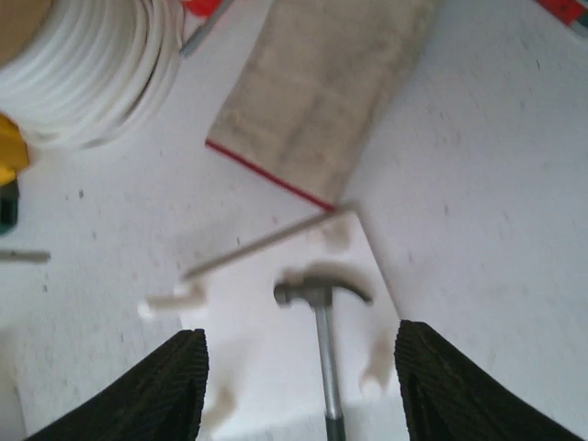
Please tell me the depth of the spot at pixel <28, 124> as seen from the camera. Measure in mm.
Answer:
323 mm.
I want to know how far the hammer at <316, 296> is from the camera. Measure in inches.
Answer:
9.2 in.
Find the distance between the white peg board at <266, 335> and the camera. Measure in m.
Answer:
0.259 m.
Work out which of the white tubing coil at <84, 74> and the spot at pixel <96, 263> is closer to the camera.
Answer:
The white tubing coil at <84, 74>.
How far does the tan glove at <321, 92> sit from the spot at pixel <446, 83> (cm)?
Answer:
9.1 cm.
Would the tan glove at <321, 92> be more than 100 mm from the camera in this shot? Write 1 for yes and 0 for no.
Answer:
1
